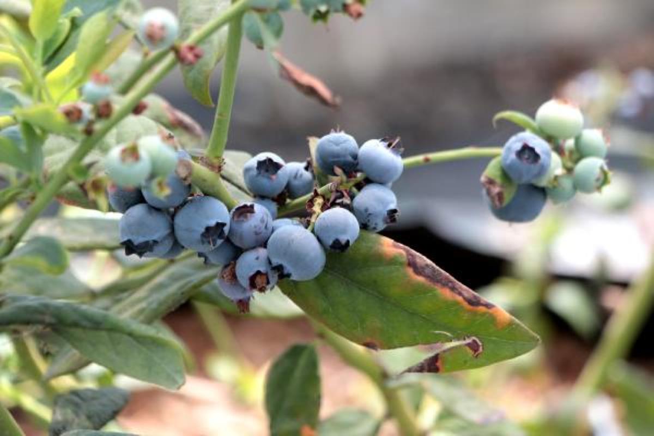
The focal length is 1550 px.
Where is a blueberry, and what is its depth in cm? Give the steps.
Position in the image: (520, 205)
Edge pixels: (492, 213), (546, 196)
Size in the image = sqrt((546 - 492)**2 + (213 - 196)**2) = 57 px
Actual size ~ 1.4 cm
Depth = focal length * actual size / size in the image = 1550 * 1.4 / 57 = 38.1 cm
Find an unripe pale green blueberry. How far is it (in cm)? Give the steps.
Position in the image: (559, 119)
Edge pixels: (536, 111), (582, 126)
Size in the image = sqrt((582 - 536)**2 + (126 - 111)**2) = 48 px
Actual size ~ 1.2 cm
Depth = focal length * actual size / size in the image = 1550 * 1.2 / 48 = 38.8 cm
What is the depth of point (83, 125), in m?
0.31
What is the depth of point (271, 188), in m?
0.35
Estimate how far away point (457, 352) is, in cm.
35.9
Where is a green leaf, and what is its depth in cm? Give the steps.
Position in the image: (407, 308)
Edge pixels: (282, 280), (533, 347)
Size in the image = sqrt((533 - 282)**2 + (347 - 280)**2) = 260 px
Actual size ~ 6.0 cm
Depth = focal length * actual size / size in the image = 1550 * 6.0 / 260 = 35.8 cm
